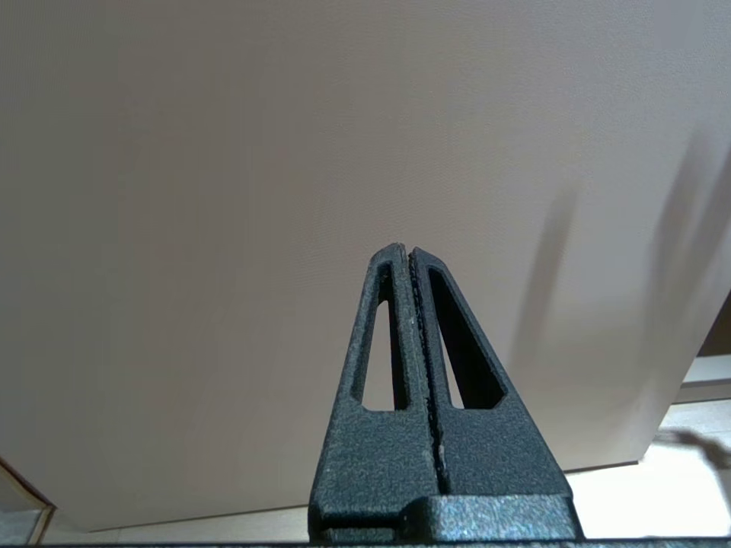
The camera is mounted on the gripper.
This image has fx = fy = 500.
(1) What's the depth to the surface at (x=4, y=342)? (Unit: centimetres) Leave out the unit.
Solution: 53
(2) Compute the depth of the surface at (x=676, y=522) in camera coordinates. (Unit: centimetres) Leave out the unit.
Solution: 73
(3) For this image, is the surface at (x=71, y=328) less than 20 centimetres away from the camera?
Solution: Nope
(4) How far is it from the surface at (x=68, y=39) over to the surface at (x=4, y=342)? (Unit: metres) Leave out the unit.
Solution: 0.34
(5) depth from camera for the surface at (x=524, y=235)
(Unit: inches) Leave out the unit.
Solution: 19
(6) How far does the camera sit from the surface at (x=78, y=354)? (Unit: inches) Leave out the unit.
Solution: 22
